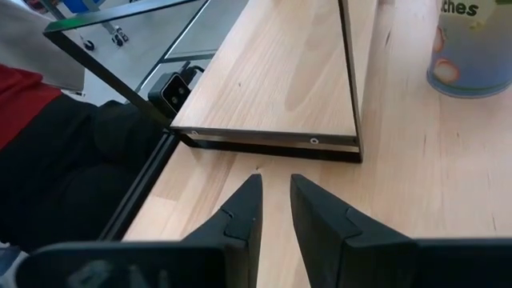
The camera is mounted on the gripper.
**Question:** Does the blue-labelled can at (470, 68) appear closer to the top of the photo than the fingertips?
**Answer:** Yes

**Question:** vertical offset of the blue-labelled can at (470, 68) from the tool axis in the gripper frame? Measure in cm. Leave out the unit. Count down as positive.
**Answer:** -3.9

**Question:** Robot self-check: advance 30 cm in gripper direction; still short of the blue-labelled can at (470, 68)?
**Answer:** No

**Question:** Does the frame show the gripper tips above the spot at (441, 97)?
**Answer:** No

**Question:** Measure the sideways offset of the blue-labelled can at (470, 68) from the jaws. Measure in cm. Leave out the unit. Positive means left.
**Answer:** -17.2

